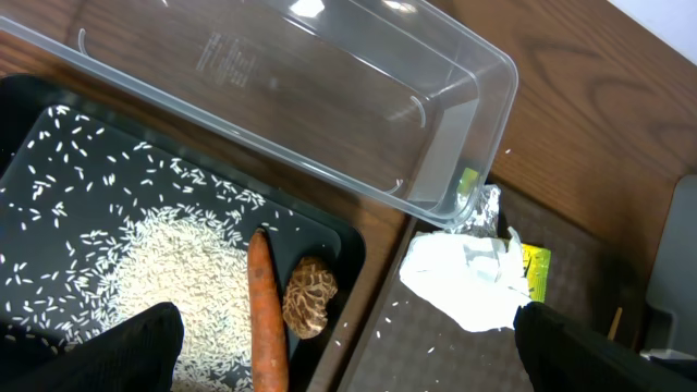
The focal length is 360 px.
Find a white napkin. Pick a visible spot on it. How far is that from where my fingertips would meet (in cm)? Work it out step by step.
Where the fingertips would meet: pixel (347, 321), depth ~ 9.5 cm
White napkin: pixel (461, 271), depth ~ 30.9 cm
Forward = object depth - fingertip depth = 30.9 - 9.5 = 21.4 cm
Right of the fingertips ~ 9.7 cm
Down from the fingertips ~ 3.2 cm
Total distance = sqrt(forward**2 + right**2 + down**2) = sqrt(21.4**2 + 9.7**2 + 3.2**2) = 23.7 cm
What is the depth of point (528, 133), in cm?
36.9
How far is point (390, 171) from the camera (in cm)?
32.5
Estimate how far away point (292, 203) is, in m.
0.30
